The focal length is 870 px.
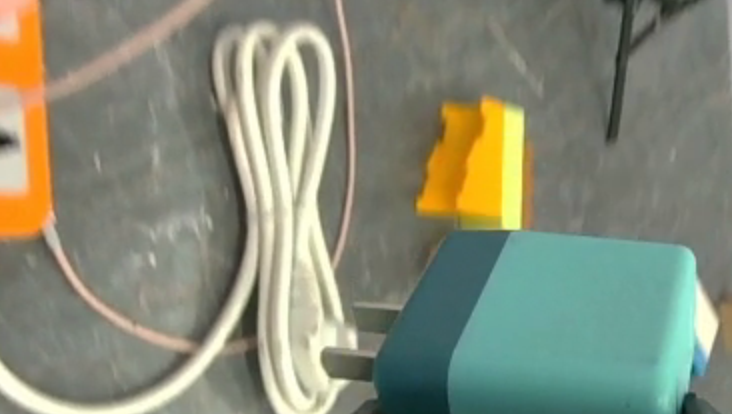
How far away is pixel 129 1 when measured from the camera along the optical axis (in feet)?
1.242

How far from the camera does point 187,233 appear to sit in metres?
0.389

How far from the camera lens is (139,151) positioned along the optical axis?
37.6 cm

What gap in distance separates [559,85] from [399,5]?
0.526ft

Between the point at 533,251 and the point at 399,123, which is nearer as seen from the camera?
the point at 533,251

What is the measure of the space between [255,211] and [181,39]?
77mm

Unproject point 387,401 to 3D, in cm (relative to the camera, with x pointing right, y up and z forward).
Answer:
(0.3, -2.8, 12.5)

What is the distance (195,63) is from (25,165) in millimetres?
104

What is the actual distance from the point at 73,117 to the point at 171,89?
0.145ft

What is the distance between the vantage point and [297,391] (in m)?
0.389

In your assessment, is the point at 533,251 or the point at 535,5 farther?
the point at 535,5

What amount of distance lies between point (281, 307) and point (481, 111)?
176 mm

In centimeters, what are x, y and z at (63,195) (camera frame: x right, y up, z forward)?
(-11.0, 0.3, 35.4)

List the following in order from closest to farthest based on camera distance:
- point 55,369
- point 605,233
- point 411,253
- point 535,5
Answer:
1. point 55,369
2. point 411,253
3. point 535,5
4. point 605,233

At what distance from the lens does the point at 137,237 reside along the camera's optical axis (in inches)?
14.65

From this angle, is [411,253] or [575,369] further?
[411,253]

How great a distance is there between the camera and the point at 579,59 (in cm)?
61.8

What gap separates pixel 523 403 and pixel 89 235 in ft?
0.894

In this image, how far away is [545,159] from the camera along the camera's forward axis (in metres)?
0.583

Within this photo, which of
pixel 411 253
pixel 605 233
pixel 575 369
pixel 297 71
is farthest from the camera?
pixel 605 233

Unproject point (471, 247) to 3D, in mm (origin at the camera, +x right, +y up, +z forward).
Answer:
(18, -7, 143)

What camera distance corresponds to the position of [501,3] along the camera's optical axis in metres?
0.555

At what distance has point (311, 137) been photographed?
1.317 feet
